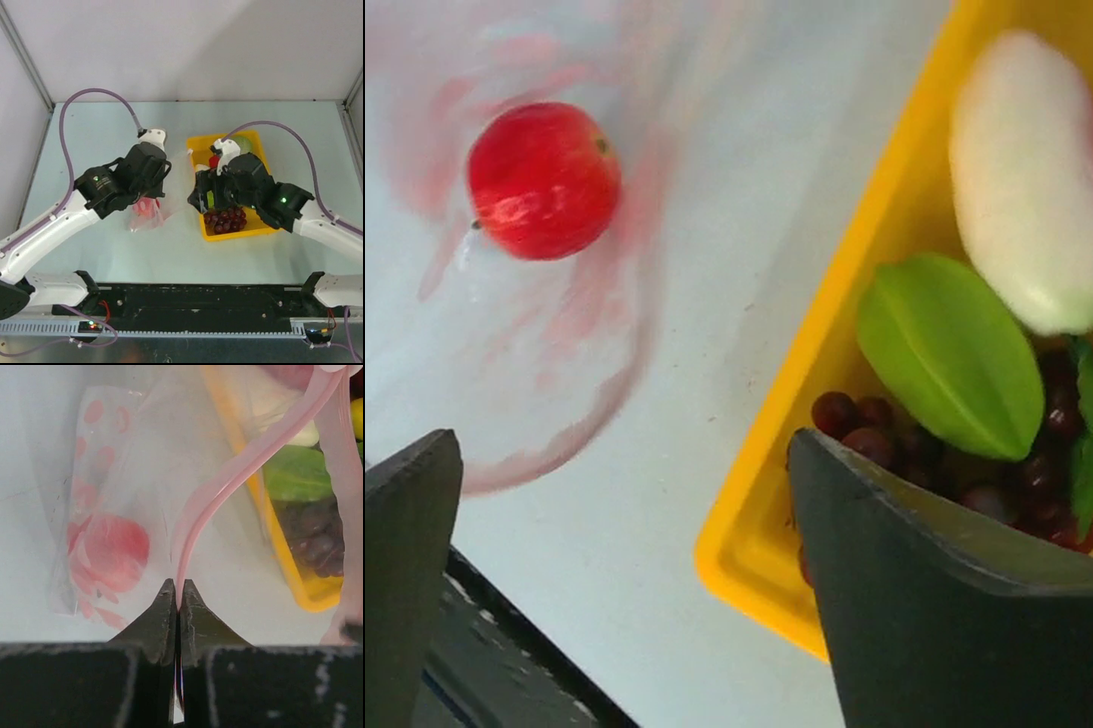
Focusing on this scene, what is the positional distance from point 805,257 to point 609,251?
0.11 metres

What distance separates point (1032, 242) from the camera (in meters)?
0.28

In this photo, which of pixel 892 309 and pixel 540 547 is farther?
pixel 540 547

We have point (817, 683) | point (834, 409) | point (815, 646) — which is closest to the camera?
point (815, 646)

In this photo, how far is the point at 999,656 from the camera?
69mm

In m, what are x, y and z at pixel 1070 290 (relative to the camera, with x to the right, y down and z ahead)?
(0.130, -0.028, 0.274)

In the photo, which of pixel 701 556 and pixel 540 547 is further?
pixel 540 547

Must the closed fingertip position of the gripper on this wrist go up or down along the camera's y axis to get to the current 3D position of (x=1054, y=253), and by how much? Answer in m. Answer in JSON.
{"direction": "up", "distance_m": 0.060}

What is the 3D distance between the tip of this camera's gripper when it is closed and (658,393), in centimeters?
21.5

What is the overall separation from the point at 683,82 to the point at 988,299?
208mm

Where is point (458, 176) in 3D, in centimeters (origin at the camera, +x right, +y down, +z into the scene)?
(-17.7, -12.3, 40.4)

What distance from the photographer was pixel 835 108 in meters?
0.35

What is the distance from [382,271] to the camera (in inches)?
16.19

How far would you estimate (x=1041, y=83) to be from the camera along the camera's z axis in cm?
28.4

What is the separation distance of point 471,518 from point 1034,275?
323mm

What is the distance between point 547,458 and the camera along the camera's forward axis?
1.225 ft

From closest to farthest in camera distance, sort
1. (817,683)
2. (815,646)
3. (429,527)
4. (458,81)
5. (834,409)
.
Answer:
(429,527)
(815,646)
(834,409)
(817,683)
(458,81)

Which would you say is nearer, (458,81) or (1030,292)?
(1030,292)

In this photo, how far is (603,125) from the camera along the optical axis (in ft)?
1.26

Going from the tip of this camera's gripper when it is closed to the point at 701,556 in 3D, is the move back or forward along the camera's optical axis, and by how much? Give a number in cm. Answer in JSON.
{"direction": "forward", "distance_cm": 14.1}

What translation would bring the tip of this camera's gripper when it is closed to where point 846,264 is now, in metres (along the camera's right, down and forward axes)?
(0.072, -0.059, 0.136)

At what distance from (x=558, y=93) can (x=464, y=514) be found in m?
0.27

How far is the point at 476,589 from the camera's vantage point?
37.7 centimetres

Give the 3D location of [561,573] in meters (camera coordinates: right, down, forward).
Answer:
(-0.098, 0.122, 0.367)

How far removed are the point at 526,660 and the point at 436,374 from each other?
0.18m

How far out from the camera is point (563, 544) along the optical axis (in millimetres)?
368

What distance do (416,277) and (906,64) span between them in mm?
314
